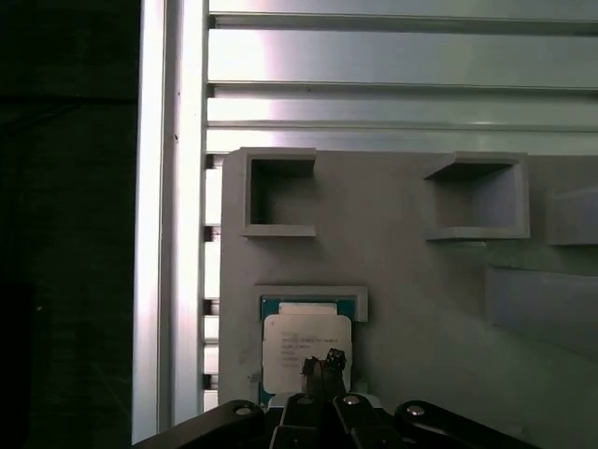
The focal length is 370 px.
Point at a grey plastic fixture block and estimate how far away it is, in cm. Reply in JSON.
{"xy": [572, 210], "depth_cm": 18.4}
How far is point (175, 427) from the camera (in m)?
0.098
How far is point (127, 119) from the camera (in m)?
1.052
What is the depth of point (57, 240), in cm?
103.0
